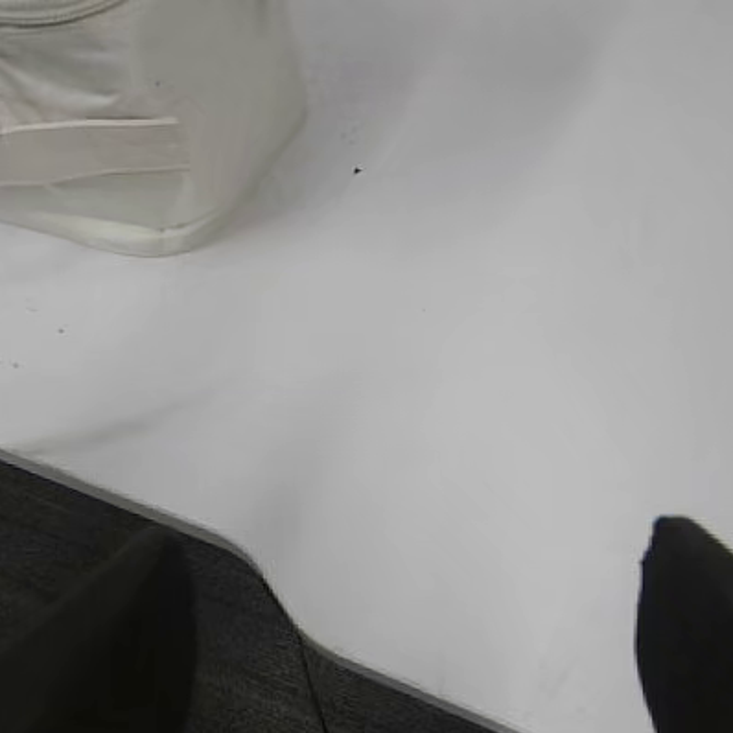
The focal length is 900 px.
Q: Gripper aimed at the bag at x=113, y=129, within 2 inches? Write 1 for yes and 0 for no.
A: 0
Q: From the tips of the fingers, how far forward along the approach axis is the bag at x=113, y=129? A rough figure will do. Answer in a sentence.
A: Measured along the approach axis, the fingertips are short of the bag at x=113, y=129 by 26 centimeters.
